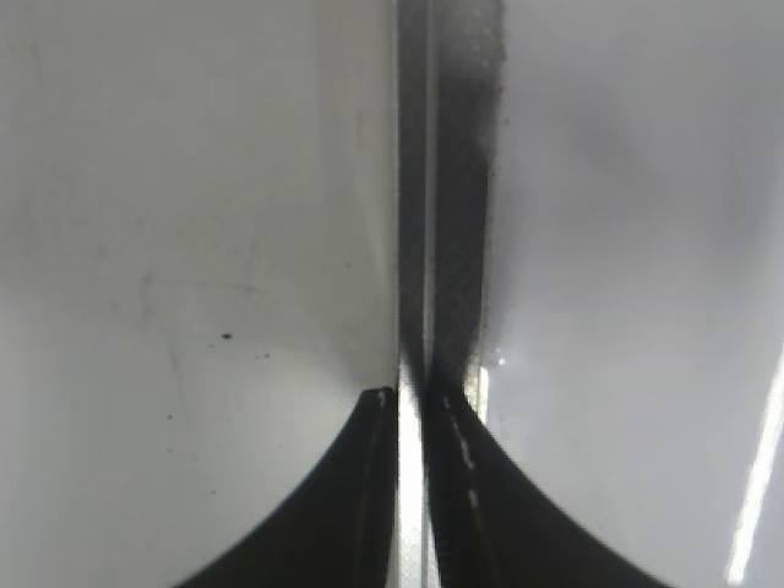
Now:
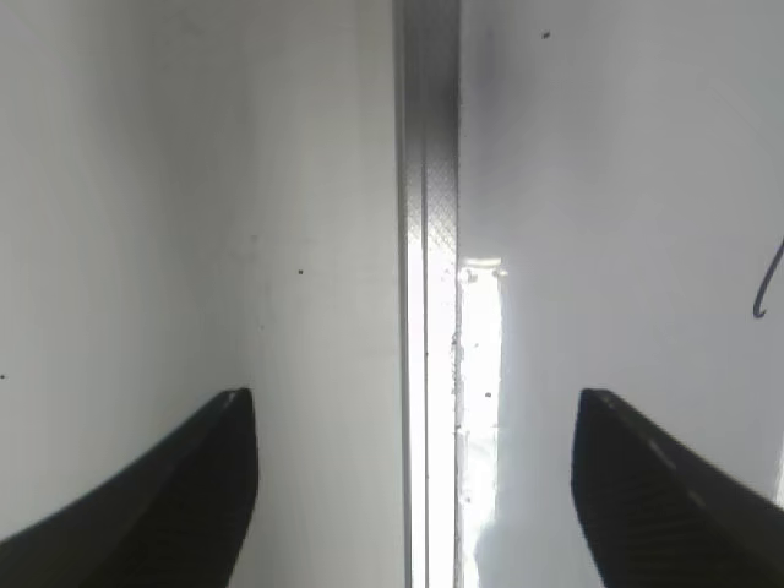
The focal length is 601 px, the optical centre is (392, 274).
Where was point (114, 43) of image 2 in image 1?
out of view
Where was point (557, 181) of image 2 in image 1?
[666, 192]
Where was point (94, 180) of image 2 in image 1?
out of view
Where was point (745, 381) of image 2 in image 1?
out of view
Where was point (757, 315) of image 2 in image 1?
out of view
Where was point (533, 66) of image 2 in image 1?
out of view
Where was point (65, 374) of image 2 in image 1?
out of view
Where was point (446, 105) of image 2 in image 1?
[474, 51]
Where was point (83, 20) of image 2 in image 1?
out of view
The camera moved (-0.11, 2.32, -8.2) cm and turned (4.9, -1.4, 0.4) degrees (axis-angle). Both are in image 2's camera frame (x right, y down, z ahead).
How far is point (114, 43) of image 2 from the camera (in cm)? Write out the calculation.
Match in image 1: out of view, so can't triangulate
Estimated depth ≈ 17.8 cm
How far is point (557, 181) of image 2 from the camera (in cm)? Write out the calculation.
Match in image 1: (666, 192)
Lens distortion: small
With the camera's turn undone = (666, 192) rotated by (-4.9, 1.4, -0.4) degrees = (681, 241)
Disparity in x = 681 - 557 = 124 px
Pixels from centre = 681 - 392 = 289 px
Depth = (focal length * move right - pixels from centre * move ahead) / disparity = (601 * (-0.11) - 289 * (-8.2)) / 124 = (-66.11 - (-2369.8)) / 124 = 2303.69 / 124 = 18.6 cm
